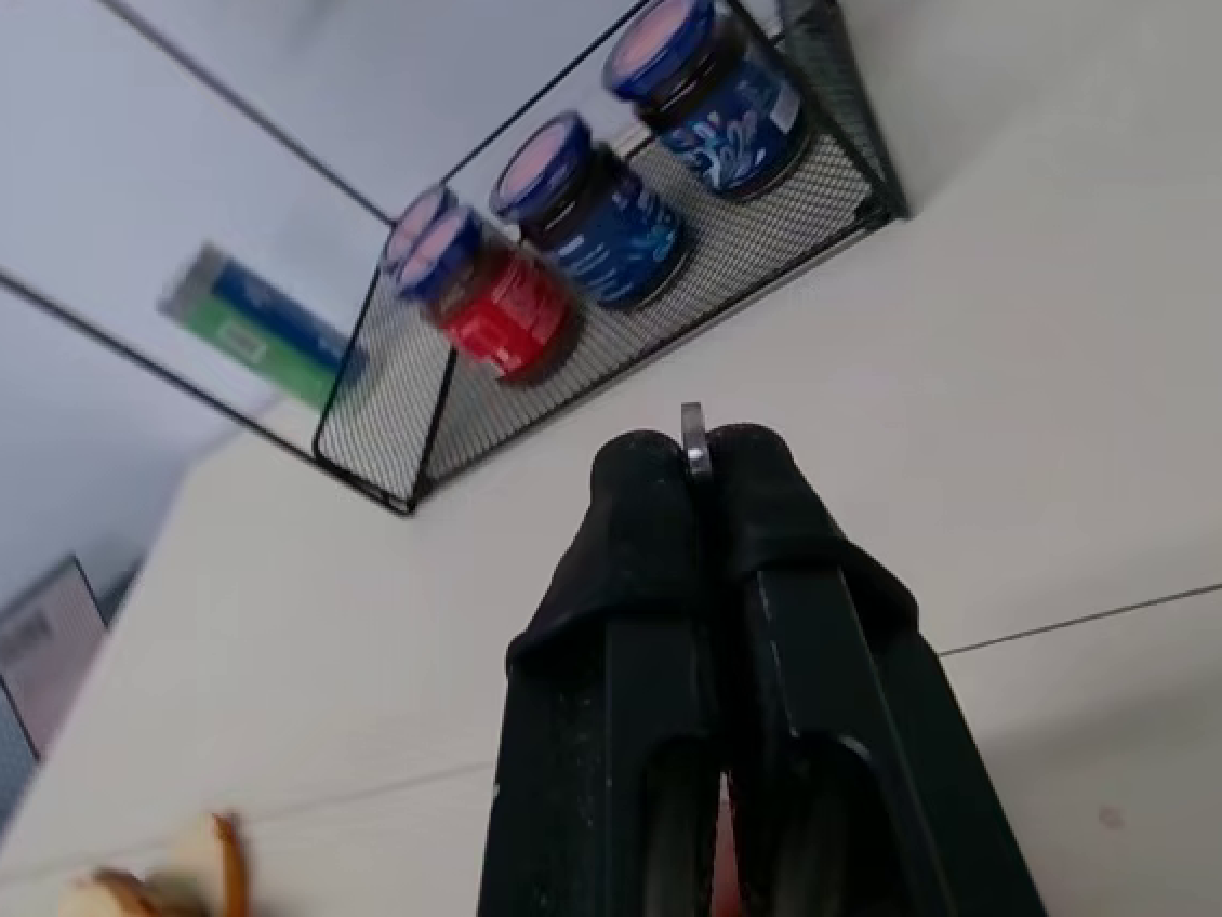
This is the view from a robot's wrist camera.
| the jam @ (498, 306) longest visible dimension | 4 in |
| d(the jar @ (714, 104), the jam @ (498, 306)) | 5 in |
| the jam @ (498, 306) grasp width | 2 in |
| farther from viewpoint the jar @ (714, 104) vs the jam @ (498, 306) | The jam |
